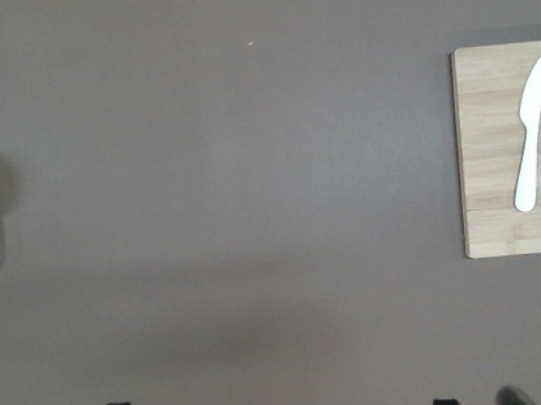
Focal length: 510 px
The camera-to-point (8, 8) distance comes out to 24.3 inches.
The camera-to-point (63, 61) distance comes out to 24.1 inches.
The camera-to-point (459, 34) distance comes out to 22.3 inches.
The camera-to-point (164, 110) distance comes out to 23.7 inches.
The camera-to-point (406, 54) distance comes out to 22.5 inches.
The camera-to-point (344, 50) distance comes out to 22.8 inches.
